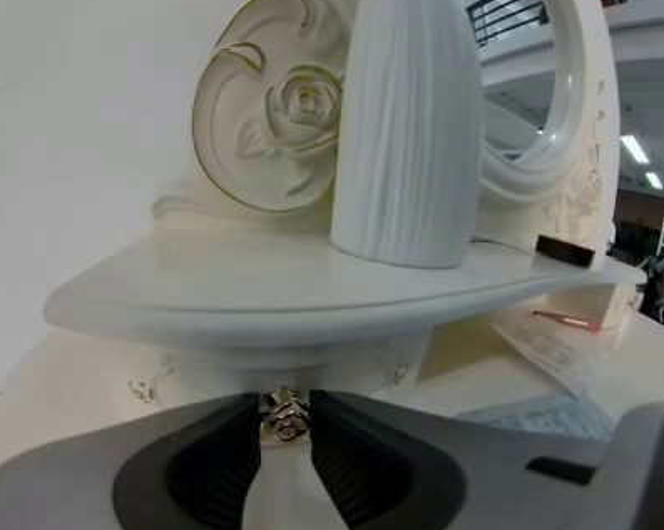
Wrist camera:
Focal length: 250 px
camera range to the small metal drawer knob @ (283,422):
9.6 centimeters
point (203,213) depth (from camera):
17.0 centimeters
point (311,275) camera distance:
11.2 centimeters
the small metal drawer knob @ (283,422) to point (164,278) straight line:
8.2 centimeters
